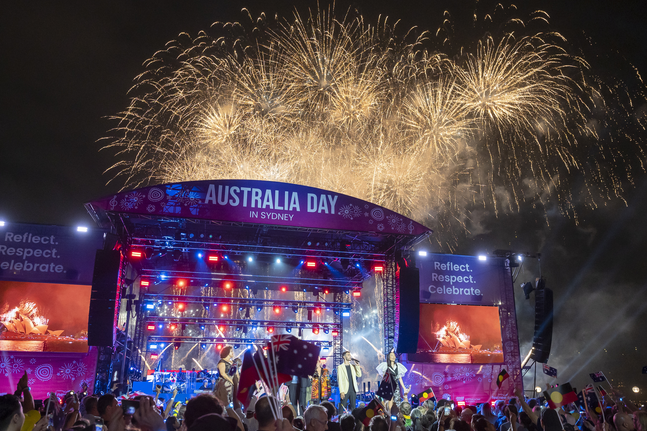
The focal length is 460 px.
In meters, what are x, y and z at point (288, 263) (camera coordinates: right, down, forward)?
(-1.50, 2.09, 20.08)

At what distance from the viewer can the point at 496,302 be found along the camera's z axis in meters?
20.8

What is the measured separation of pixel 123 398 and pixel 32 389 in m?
13.8

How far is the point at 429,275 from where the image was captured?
67.8 feet

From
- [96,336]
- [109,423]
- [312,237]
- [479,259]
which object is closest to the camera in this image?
[109,423]

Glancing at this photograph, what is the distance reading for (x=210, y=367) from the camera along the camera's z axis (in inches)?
1528

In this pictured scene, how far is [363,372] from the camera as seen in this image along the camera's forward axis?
34.6 metres

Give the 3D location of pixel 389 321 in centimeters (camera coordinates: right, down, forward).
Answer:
(255, 410, 1764)

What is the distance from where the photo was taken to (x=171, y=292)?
90.9 feet

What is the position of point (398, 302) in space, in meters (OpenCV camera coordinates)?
(2.76, 3.19, 16.76)

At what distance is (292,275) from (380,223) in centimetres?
643

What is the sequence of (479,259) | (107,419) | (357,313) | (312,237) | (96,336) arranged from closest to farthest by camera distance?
(107,419)
(96,336)
(312,237)
(479,259)
(357,313)

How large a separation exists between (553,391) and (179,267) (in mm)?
16579

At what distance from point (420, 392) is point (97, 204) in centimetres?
1404

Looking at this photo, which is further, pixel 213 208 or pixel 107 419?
pixel 213 208

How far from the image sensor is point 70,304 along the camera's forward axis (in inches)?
694

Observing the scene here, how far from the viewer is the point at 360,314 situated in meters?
39.9

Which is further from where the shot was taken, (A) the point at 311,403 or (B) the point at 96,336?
(B) the point at 96,336

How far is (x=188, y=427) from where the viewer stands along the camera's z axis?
102 inches

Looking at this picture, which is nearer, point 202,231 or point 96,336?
point 96,336

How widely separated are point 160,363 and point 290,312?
502 inches

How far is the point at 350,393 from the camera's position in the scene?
13.7 metres

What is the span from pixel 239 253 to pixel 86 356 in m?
6.76
